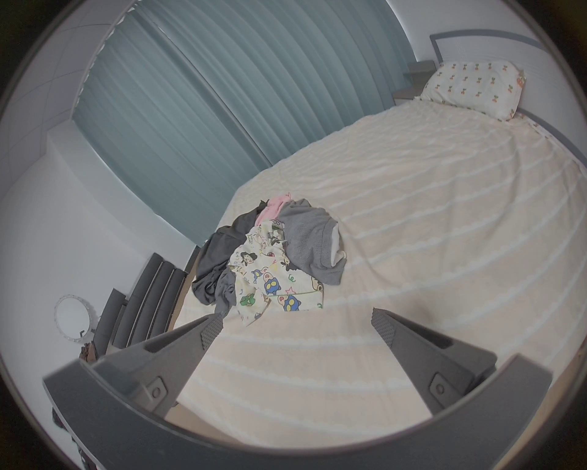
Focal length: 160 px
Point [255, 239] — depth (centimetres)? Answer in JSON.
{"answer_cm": 46}
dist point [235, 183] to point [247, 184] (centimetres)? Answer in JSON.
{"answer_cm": 38}
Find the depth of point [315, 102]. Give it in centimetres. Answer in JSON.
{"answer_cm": 104}
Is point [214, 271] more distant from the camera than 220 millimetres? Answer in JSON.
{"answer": true}
